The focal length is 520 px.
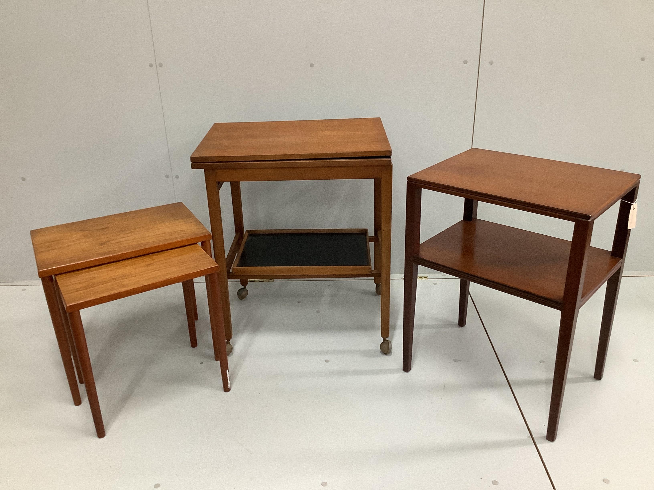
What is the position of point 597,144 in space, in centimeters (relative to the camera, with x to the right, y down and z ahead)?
(116, -43, 221)

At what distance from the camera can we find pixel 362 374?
1.82 m

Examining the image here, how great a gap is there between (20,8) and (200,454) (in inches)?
72.0

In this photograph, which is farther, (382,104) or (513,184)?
(382,104)

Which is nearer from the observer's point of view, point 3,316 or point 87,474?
point 87,474

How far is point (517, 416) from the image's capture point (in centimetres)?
162

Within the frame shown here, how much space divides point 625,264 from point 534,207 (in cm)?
148

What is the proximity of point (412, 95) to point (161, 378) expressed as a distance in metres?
1.48

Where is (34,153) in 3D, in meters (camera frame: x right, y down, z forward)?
(-1.28, -0.40, 2.26)

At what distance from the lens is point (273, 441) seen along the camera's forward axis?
155 centimetres

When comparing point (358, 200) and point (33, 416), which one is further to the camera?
point (358, 200)

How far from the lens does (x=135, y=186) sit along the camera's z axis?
2322mm

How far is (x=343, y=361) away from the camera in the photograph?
1889 mm

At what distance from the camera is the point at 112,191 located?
2330 mm

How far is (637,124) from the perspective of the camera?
217cm

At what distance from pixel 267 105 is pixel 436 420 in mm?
1401

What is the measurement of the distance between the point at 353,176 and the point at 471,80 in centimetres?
81

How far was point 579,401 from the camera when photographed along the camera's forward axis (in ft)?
5.47

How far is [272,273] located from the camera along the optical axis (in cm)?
188

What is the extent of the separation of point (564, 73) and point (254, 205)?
4.69 feet

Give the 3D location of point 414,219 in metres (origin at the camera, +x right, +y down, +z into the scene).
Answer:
(0.27, -0.08, 1.58)
